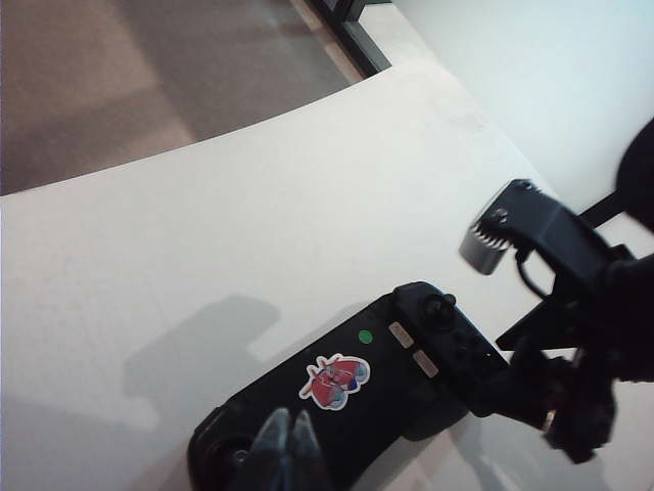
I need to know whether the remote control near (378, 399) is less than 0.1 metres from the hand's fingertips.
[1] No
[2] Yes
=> 1
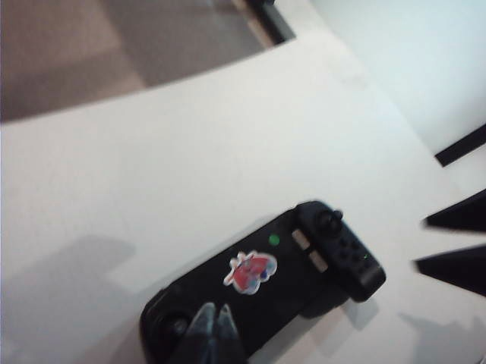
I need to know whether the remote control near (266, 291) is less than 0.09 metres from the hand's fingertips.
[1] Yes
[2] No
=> 2
